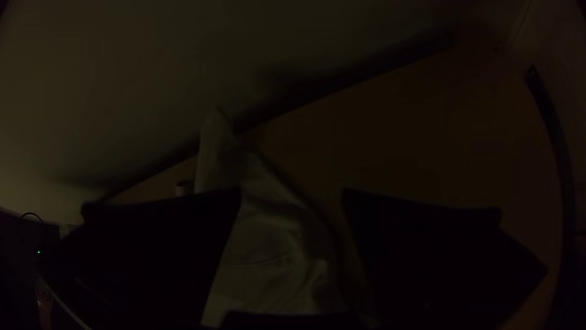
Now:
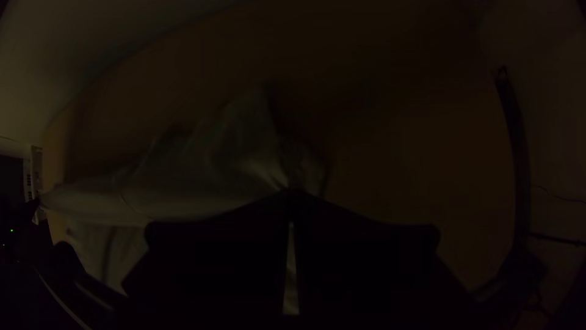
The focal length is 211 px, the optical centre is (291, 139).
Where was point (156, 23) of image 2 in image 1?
[164, 143]
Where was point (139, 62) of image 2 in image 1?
[158, 190]
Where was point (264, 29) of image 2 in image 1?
[300, 168]
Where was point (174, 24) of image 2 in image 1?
[185, 141]
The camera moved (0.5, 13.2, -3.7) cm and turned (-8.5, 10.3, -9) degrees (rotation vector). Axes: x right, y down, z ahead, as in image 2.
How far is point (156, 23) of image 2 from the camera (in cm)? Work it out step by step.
Match in image 1: (164, 143)
Lens distortion: too large to triangulate
Estimated depth ≈ 25.8 cm
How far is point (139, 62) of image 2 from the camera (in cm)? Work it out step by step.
Match in image 1: (158, 190)
Lens distortion: too large to triangulate
Estimated depth ≈ 26.2 cm
